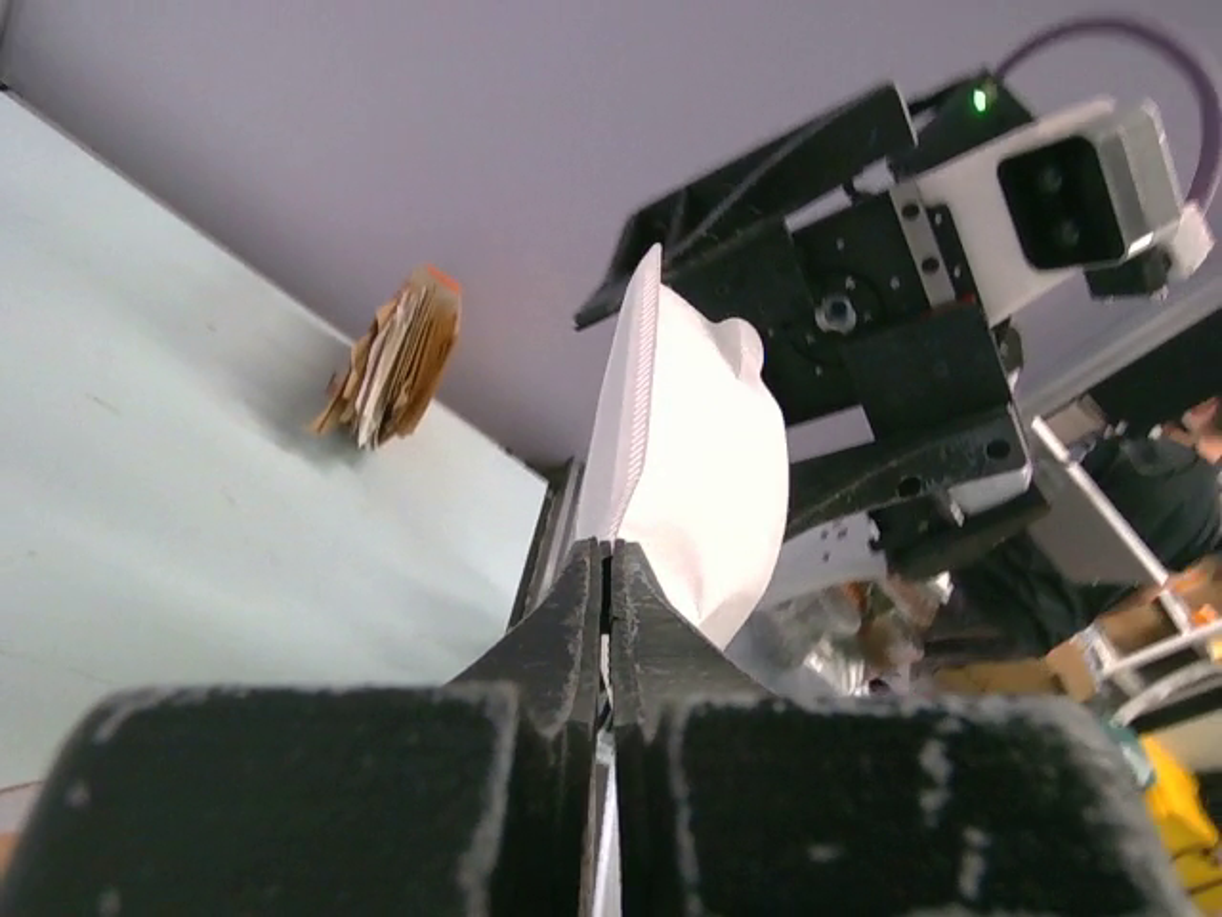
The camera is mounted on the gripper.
Q1. Can the hand, opened 4 cm, get around the paper at (x=384, y=392)? Answer yes or no.
A1. no

Q2. How long is the paper at (x=384, y=392), measured along its longest visible side?
A2. 18.3 cm

Q3. depth from camera for the paper at (x=384, y=392)
A3. 68.0 cm

